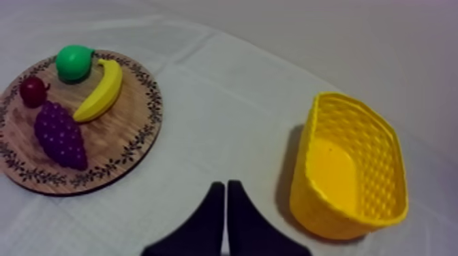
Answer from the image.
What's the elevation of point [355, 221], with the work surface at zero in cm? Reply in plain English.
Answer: It's 9.6 cm up.
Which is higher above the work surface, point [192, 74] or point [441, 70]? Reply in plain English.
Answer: Point [441, 70] is higher.
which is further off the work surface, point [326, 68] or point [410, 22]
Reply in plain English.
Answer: It's point [410, 22].
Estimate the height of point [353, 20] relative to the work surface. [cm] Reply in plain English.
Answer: Its height is 16.1 cm.
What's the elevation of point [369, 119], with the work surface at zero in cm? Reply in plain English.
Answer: It's 8.6 cm up.
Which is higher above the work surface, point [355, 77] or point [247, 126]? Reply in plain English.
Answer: It's point [355, 77].
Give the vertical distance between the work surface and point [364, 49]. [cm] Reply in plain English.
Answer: Its height is 11.6 cm.
